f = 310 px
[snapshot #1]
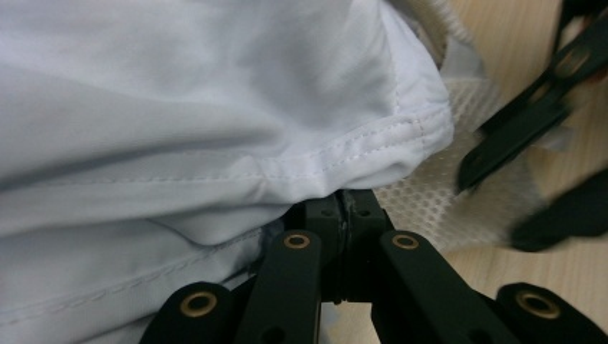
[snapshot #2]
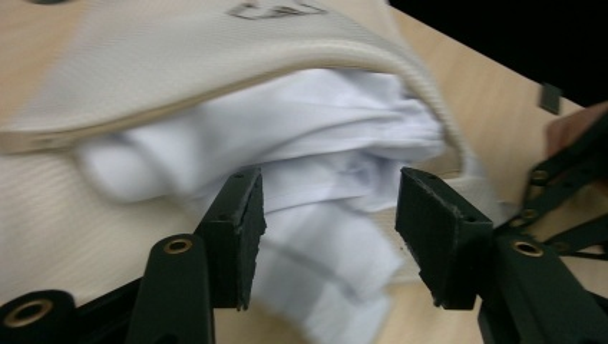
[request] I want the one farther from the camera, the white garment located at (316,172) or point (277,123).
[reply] the white garment located at (316,172)
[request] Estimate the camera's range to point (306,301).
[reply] approx. 16.6 cm
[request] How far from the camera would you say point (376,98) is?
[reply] approx. 16.8 cm
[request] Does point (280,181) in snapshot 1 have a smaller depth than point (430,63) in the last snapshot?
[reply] yes
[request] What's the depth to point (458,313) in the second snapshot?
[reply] approx. 18.3 cm
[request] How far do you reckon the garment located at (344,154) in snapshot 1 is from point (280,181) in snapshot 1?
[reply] approx. 2.0 cm
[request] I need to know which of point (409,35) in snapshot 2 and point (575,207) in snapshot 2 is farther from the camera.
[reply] point (409,35) in snapshot 2
